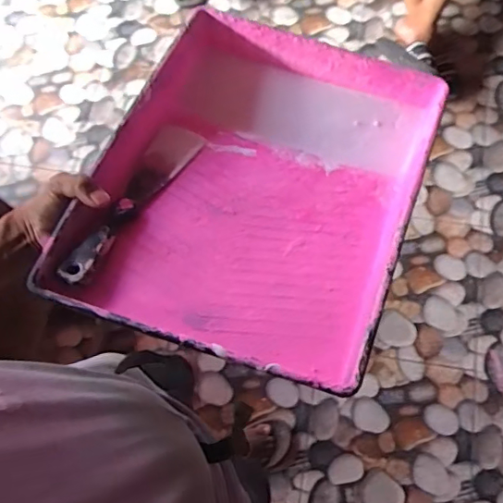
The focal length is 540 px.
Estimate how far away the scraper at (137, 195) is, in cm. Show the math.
Opposite edges: (189, 130), (58, 275)
Actual size ~ 18.1 cm
Size in the image = sqrt((189 - 58)**2 + (275 - 130)**2) = 195 px
Depth = focal length * actual size / size in the image = 540 * 18.1 / 195 = 50.1 cm
